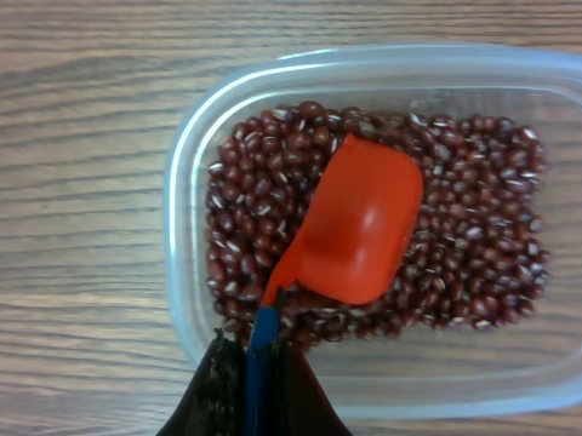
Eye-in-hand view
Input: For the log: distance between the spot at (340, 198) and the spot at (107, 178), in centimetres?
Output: about 12.2 centimetres
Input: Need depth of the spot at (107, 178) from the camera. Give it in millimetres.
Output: about 191 millimetres
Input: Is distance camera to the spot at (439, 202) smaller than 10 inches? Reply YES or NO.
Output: YES
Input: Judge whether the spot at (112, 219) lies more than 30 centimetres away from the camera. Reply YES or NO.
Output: NO
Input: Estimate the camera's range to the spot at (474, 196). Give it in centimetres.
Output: about 16.8 centimetres
